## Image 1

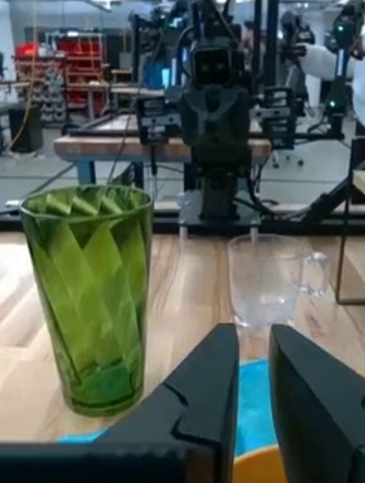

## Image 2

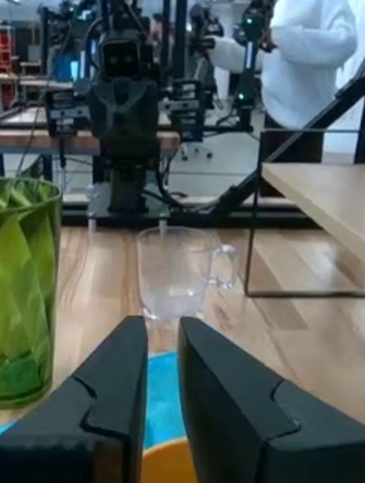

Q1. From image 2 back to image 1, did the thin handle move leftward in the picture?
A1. No.

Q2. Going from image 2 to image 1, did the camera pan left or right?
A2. Left.

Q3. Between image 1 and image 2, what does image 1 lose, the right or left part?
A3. Right.

